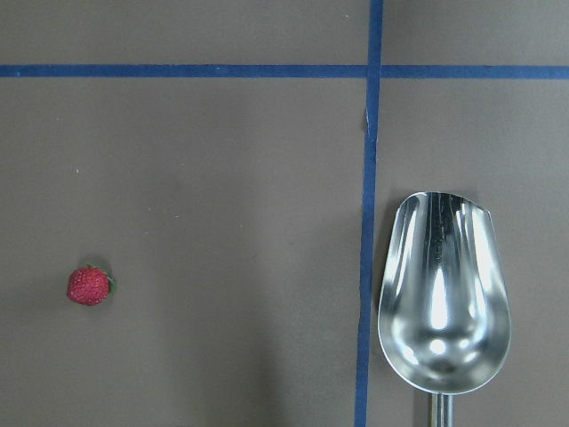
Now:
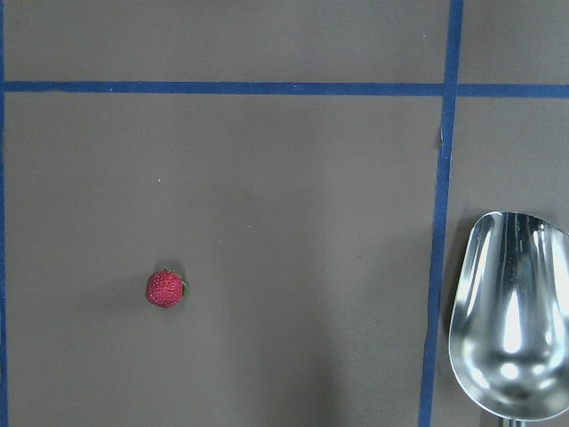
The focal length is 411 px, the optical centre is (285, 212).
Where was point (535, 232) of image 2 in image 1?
[458, 211]
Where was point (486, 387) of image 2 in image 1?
[416, 364]
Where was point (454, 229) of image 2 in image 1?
[383, 210]
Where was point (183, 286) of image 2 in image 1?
[109, 282]
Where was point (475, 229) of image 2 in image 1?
[400, 209]
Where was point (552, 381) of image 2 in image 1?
[476, 353]
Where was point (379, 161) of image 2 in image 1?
[306, 145]
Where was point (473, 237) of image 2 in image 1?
[399, 217]
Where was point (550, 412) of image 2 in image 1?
[475, 384]
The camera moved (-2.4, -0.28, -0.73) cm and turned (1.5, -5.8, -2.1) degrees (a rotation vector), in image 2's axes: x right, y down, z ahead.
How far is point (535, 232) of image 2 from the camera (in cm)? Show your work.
Same point in image 1: (458, 211)
Lens distortion: small
With the camera's turn undone = (458, 211) rotated by (-1.5, 5.8, 2.1) degrees = (509, 229)
Shift in x = 509 − 535 = -26 px
Pixels from centre = 509 − 285 = 224 px
Depth = (focal length × move right − pixels from centre × move ahead) / shift = (411 × (-2.4) − 224 × (-0.73)) / (-26) = (-986.4 − (-163.52)) / (-26) = -822.88 / (-26) = 31.6 cm
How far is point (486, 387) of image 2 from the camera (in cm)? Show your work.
Same point in image 1: (416, 364)
Lens distortion: small
With the camera's turn undone = (416, 364) rotated by (-1.5, 5.8, 2.1) degrees = (459, 388)
Shift in x = 459 − 486 = -27 px
Pixels from centre = 459 − 285 = 174 px
Depth = (focal length × move right − pixels from centre × move ahead) / shift = (411 × (-2.4) − 174 × (-0.73)) / (-27) = (-986.4 − (-127.02)) / (-27) = -859.38 / (-27) = 31.8 cm
